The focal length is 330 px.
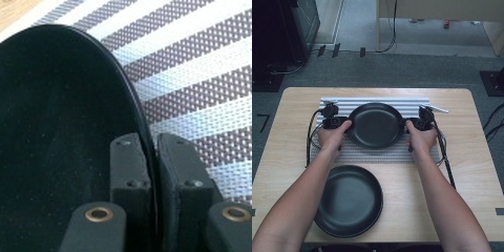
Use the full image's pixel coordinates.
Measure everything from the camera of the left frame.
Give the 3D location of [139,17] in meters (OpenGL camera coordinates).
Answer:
(0.007, 0.053, -0.165)

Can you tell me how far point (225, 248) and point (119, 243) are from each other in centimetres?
2.0

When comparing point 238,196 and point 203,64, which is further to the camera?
point 203,64

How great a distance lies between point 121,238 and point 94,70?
0.322ft

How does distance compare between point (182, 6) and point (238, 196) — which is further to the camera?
point (182, 6)

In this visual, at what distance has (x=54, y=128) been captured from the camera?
17.5 cm

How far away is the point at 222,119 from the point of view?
0.393 feet

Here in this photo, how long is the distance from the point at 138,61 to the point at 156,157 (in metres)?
0.072

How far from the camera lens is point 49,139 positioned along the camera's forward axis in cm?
17.6

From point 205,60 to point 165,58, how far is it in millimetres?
20

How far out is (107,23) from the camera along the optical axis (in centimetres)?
18.1

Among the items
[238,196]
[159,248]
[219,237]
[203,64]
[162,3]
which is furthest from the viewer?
[162,3]

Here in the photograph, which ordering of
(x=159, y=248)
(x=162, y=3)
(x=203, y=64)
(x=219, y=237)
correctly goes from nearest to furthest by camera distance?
1. (x=219, y=237)
2. (x=159, y=248)
3. (x=203, y=64)
4. (x=162, y=3)

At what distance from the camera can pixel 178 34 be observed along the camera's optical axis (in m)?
0.145

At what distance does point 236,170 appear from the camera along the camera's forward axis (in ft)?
0.364

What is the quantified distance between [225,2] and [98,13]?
7.8 centimetres

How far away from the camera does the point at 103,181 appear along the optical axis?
5.10 inches

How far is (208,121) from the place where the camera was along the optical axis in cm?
12.3

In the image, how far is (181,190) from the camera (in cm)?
7.3

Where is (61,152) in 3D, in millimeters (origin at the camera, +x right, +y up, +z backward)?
(-32, -13, -167)

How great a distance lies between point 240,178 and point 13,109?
14.5 centimetres

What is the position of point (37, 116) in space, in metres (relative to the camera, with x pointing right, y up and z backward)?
(-0.050, 0.005, -0.187)

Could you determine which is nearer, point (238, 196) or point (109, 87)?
point (238, 196)
